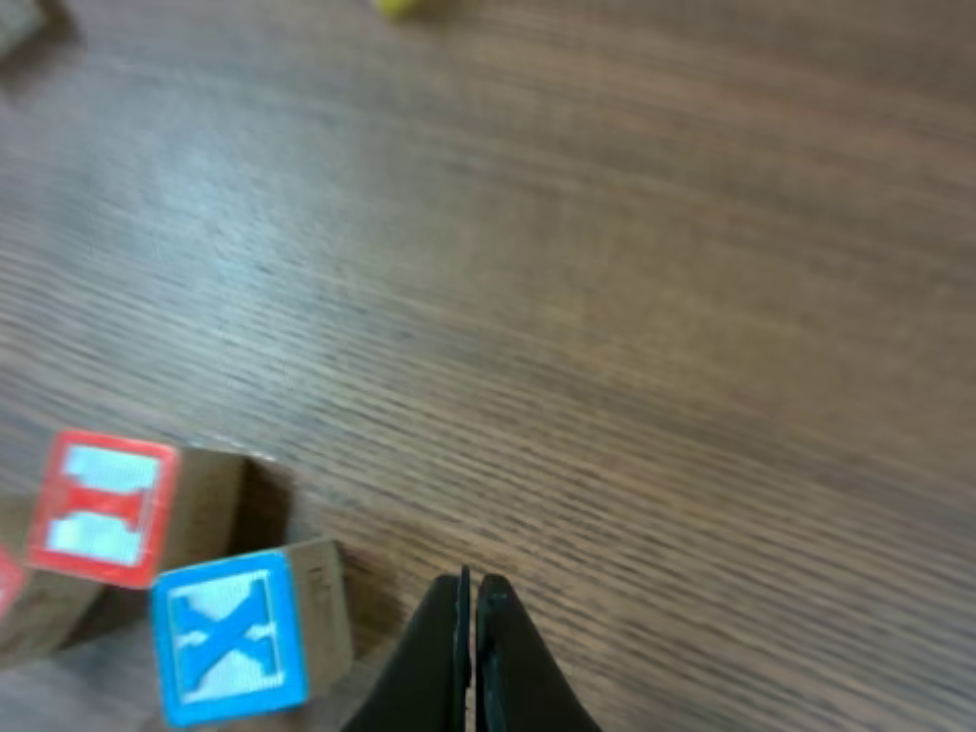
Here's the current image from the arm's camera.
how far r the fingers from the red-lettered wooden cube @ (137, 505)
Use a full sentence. The red-lettered wooden cube @ (137, 505) lies roughly 8.3 cm from the fingertips.
